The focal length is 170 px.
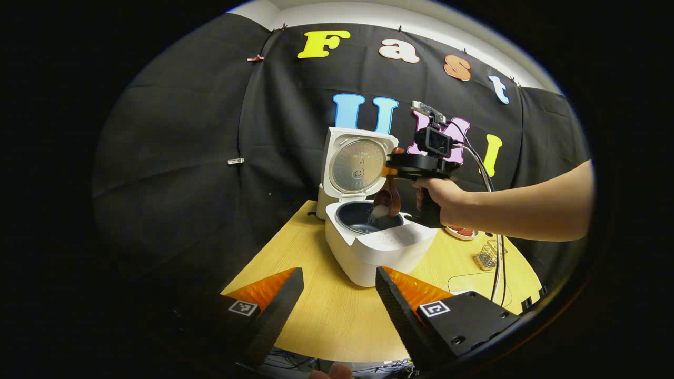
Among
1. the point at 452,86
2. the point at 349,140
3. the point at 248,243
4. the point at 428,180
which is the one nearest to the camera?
the point at 428,180

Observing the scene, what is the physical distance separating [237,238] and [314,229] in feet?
1.924

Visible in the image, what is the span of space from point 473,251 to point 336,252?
23.35 inches

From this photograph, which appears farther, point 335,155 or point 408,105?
point 408,105

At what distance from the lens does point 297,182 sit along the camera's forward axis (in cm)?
92.1

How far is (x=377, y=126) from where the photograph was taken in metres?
0.770

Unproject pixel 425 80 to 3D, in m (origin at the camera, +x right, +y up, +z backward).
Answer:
(0.477, 0.694, -0.619)

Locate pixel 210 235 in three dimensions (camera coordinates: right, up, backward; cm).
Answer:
(-65.5, -24.7, -66.4)

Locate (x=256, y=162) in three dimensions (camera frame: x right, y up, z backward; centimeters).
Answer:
(-45.5, 19.2, -85.6)

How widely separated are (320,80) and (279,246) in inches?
35.64

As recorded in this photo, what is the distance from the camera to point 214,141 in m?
0.614

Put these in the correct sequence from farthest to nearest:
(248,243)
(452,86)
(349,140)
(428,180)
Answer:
(248,243) → (452,86) → (349,140) → (428,180)

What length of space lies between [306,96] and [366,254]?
2.836ft

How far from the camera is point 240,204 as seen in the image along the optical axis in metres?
0.882

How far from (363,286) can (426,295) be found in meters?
0.343

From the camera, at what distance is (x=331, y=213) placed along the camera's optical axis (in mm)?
493

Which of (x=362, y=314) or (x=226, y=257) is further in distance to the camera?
(x=226, y=257)

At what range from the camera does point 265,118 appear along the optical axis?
2.558 ft

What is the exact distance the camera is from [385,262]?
0.319 metres

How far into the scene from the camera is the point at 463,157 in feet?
2.438

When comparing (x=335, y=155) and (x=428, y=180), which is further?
(x=335, y=155)

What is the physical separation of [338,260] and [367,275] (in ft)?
0.403

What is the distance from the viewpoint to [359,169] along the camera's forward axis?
0.536 m
